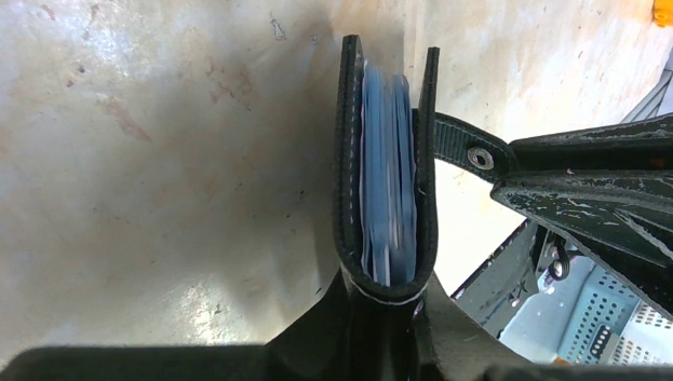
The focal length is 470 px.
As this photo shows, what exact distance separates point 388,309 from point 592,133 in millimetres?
94

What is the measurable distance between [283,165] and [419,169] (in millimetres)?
45

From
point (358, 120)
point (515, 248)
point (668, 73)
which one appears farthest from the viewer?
point (668, 73)

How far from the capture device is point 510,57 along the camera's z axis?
0.205 m

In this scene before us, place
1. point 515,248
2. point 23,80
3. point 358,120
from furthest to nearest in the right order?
1. point 515,248
2. point 358,120
3. point 23,80

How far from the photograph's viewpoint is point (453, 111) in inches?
7.30

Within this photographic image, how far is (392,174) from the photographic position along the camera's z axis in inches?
3.78

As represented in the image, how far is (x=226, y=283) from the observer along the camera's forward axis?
130mm

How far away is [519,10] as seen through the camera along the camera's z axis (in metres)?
0.193

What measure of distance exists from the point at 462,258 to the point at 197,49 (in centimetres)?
20.6

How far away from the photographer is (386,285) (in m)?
0.081

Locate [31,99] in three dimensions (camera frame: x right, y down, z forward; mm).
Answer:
(-49, -15, 81)

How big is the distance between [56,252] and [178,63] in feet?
0.141

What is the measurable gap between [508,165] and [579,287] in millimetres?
680

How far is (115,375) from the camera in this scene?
34 mm

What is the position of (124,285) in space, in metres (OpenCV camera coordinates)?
(-0.046, 0.021, 0.107)

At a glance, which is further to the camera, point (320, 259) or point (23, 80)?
point (320, 259)

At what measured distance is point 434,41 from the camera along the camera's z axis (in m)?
0.157

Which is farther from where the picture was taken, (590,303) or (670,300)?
(590,303)

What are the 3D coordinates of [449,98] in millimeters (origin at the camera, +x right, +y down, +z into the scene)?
(44, -36, 179)

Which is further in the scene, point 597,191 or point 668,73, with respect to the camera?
point 668,73

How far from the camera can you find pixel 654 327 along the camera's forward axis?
25.60 inches

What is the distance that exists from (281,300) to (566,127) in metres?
0.257
